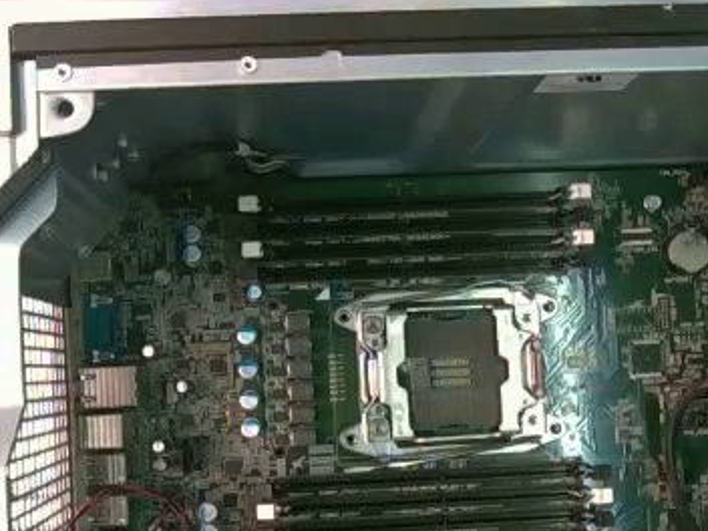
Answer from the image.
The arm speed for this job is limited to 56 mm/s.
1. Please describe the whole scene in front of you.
I am looking into an open metal computer case with a green circuit board inside. A silver frame surrounds a dark square area near the middle, with rows of long dark slots above and below it. A metal grille is visible at the left edge, and some wires run along the lower part of the view.
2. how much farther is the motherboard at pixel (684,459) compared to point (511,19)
Approximately 0.132 m
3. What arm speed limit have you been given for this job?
My arm speed is limited to 56 mm/s.
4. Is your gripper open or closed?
Can't tell; no gripper is visible.
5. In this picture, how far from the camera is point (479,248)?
Approximately 0.369 m
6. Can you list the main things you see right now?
I see a green circuit board in a metal case, a processor socket with a metal frame, long dark memory slots, small round capacitors, a coin-shaped battery and some cables.
